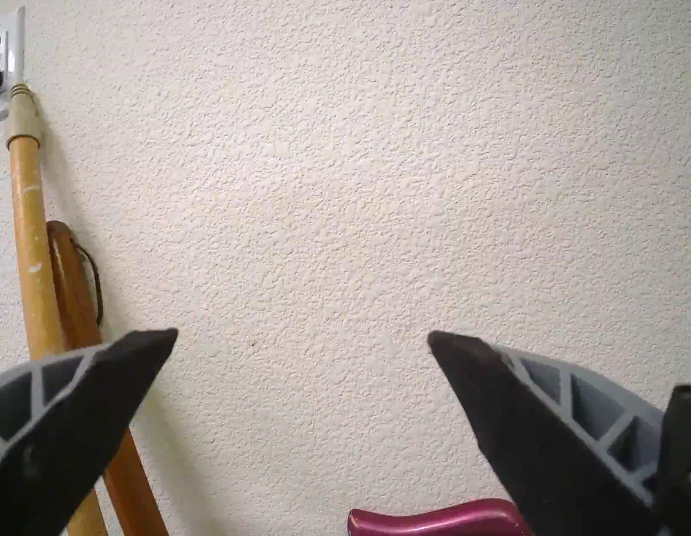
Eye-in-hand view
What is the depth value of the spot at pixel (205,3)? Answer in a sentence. The range from the camera to the spot at pixel (205,3) is 11.2 in.
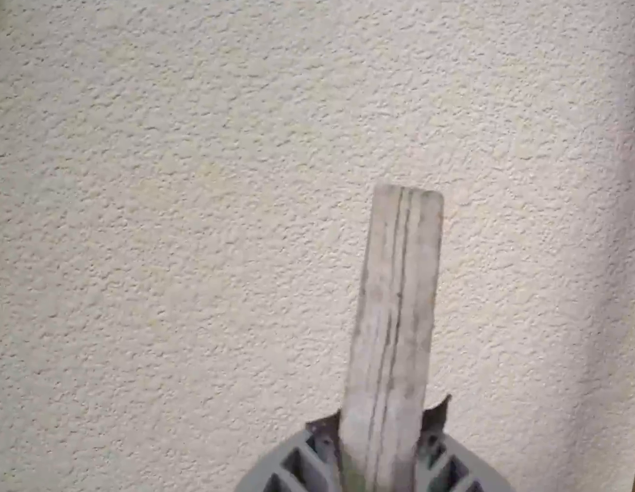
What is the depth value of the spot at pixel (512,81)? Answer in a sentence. The range from the camera to the spot at pixel (512,81) is 8.7 in.
